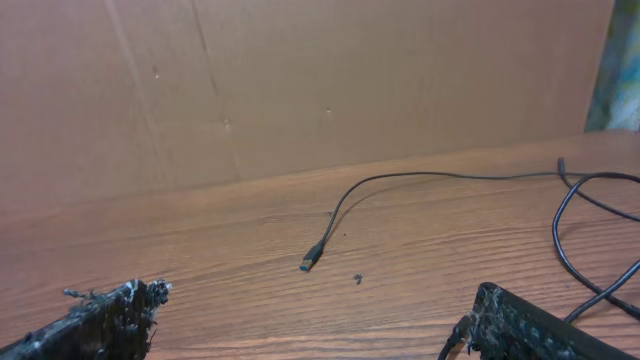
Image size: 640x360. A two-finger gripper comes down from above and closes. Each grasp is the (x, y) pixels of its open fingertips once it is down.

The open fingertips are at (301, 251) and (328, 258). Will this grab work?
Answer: Yes

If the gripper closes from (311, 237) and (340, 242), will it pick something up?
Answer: Yes

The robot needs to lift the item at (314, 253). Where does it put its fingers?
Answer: [[309, 245], [331, 250]]

